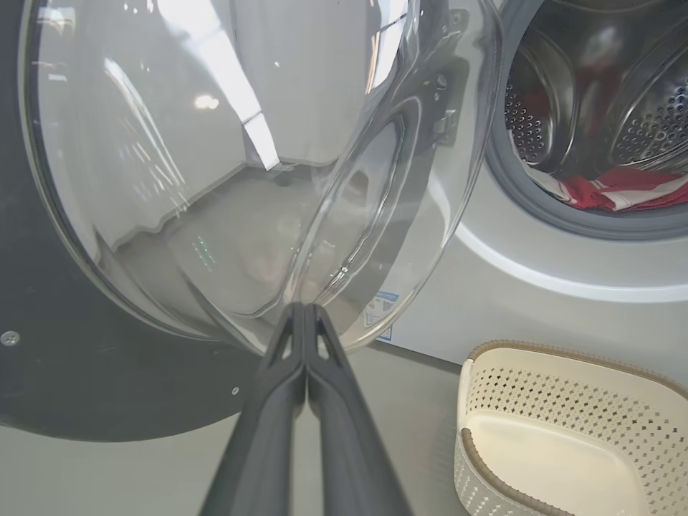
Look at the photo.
- distance camera point <416, 365>
No need to be exact.
- 615 mm
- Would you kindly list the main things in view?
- Washing machine, glass door, fabric, basket, gripper
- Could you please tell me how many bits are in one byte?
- Eight bits
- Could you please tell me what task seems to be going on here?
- The gripper seems to be handling laundry at an open washing machine.
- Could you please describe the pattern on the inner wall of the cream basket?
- Rows of small holes
